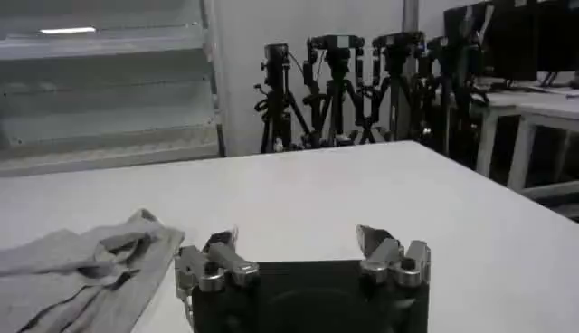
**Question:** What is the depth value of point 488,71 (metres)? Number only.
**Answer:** 1.49

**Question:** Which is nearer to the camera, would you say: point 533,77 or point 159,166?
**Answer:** point 159,166

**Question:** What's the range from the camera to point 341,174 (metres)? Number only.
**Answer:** 0.57

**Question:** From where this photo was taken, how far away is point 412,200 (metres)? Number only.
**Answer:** 0.45

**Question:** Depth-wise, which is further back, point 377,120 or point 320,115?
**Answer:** point 377,120

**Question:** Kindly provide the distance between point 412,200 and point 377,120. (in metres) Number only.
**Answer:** 1.12

